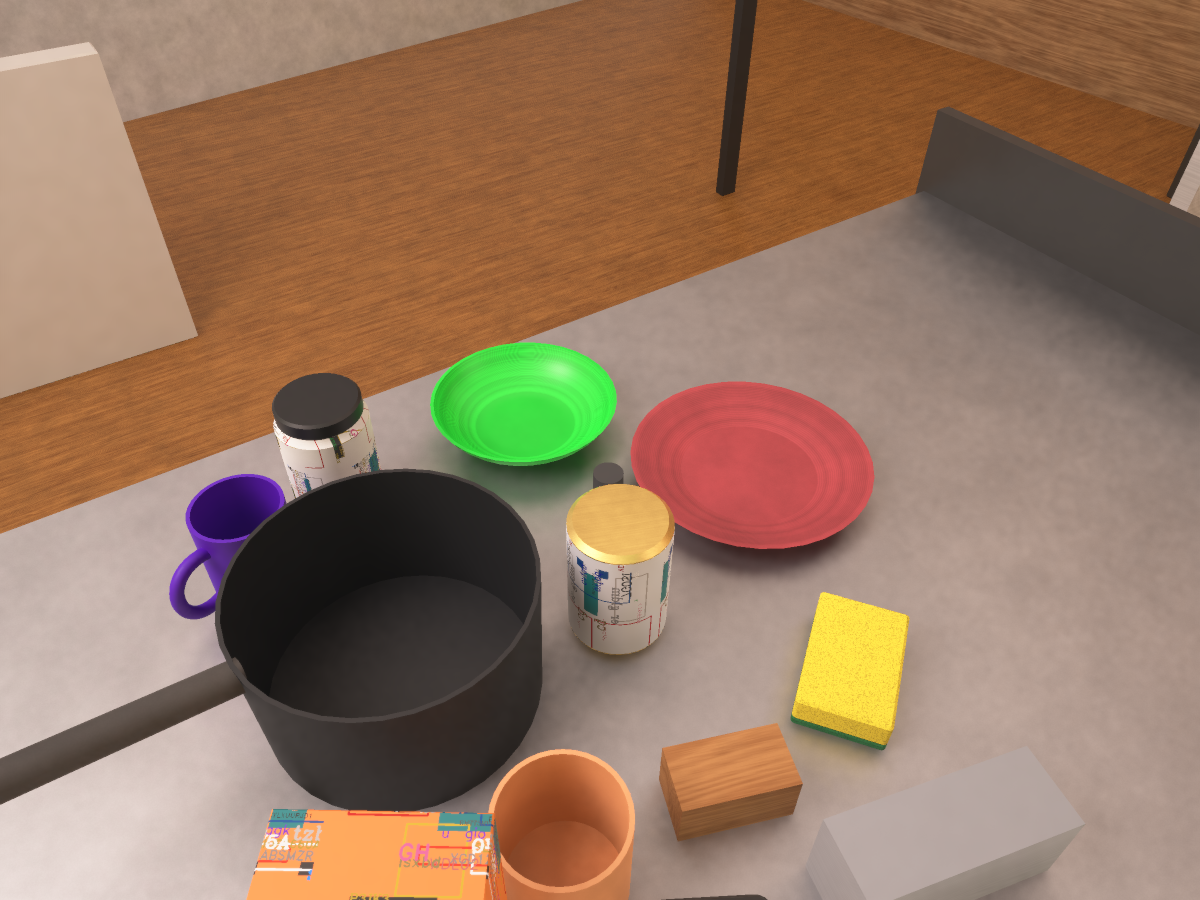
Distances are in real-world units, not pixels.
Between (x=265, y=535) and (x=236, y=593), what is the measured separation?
4.3 cm

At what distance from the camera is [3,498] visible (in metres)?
1.89

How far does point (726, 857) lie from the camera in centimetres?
56.6

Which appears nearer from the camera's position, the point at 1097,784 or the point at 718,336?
the point at 1097,784

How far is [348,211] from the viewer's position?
2.78 m

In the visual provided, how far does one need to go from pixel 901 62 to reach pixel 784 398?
339.0 centimetres

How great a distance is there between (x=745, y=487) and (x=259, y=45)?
10.861 ft

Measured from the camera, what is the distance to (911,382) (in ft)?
2.99

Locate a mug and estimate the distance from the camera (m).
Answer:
(564, 828), 0.575 m

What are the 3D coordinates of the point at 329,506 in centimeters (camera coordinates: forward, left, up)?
(64.7, 19.0, -4.0)

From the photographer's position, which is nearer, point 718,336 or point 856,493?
point 856,493

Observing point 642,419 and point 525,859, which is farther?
point 642,419

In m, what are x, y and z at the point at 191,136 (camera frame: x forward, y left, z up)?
(3.144, 1.397, 1.072)

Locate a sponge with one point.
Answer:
[852, 671]

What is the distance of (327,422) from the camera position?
0.68 m

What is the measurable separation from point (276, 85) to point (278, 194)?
0.89 meters

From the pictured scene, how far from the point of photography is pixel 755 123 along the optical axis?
326.7cm

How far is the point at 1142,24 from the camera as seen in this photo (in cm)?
325.4

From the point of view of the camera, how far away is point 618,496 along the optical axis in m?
0.64
